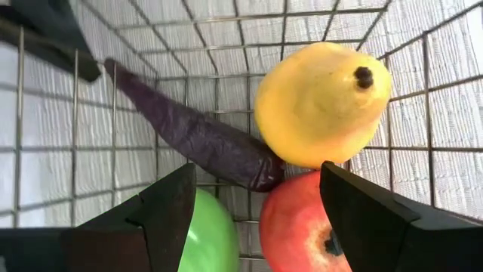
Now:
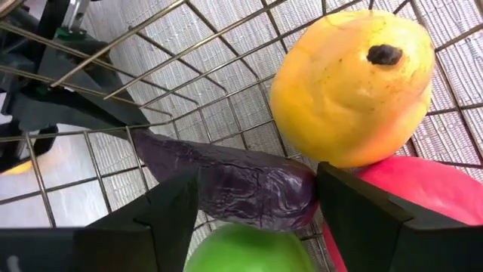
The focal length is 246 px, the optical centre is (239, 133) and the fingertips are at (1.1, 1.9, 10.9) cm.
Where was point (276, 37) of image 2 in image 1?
[280, 42]
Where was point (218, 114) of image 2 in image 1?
[201, 90]
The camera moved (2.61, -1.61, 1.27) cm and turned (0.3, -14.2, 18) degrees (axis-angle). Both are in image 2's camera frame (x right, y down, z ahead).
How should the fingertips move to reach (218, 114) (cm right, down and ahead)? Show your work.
In image 1: (201, 90)
Lens distortion: small
Without the rotation = (201, 90) rotated by (-0.3, 14.2, -18) degrees = (250, 96)
Disparity in x = 250 - 218 = 32 px
Pixels from centre = 250 - 239 = 11 px
Depth = (focal length * move right - pixels from centre * move ahead) / disparity = (246 * 2.61 - 11 * 1.27) / 32 = (642.06 - 13.97) / 32 = 628.09 / 32 = 19.6 cm
Right of the camera = (x - centre x) * depth / focal length = (218 - 239) * 19.6 / 246 = -1.7 cm
Down from the camera = (y - centre y) * depth / focal length = (114 - 133) * 19.6 / 246 = -1.5 cm
Offset = (right, down, depth) - fingertips = (-1.7, -1.5, 19.6) - (1.1, 1.9, 10.9) = (-2.8, -3.4, 8.7) cm
Between the fingers? no
